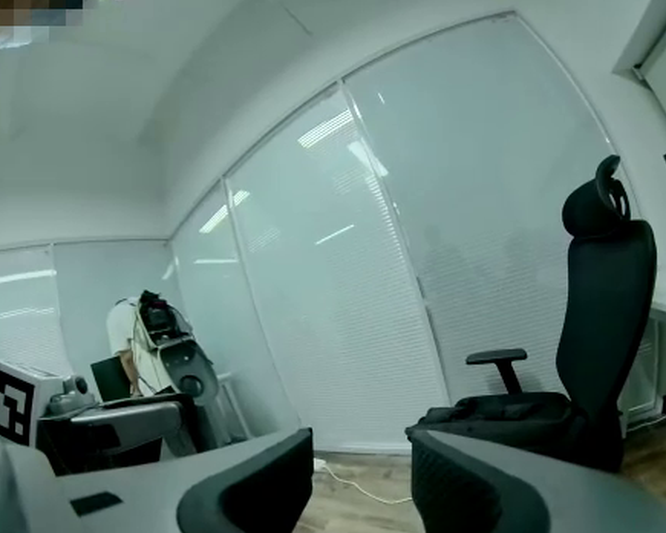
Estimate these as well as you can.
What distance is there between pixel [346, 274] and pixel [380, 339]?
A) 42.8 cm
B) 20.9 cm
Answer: A)
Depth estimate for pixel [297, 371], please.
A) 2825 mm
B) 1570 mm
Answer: B)
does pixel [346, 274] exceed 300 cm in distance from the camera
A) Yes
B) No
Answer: B)
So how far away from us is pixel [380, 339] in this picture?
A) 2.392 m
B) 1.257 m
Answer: B)
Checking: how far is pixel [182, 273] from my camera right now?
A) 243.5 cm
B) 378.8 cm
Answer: A)
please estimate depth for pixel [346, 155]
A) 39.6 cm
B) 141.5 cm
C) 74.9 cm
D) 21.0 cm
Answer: B)
